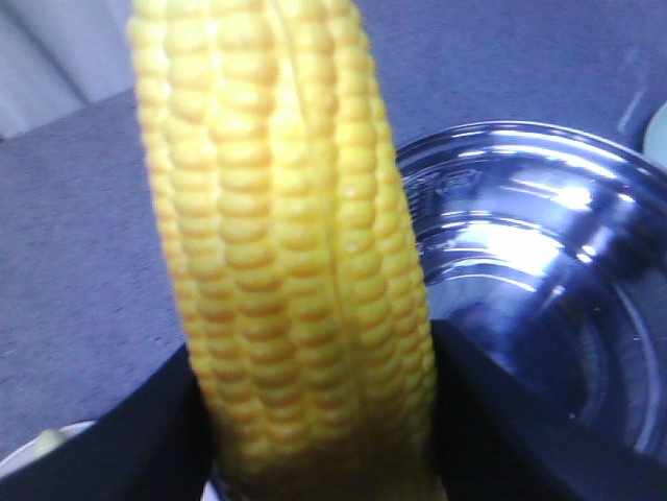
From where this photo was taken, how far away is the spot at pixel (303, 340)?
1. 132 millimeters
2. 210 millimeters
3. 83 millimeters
3
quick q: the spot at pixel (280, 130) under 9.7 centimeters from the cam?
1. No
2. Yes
2
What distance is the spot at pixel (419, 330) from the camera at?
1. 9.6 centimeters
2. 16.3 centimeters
1
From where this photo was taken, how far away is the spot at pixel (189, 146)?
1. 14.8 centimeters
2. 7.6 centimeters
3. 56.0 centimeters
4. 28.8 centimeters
2
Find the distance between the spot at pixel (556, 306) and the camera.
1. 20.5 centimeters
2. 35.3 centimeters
2
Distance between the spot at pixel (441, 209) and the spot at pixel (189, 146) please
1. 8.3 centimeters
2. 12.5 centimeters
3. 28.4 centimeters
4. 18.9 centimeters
3
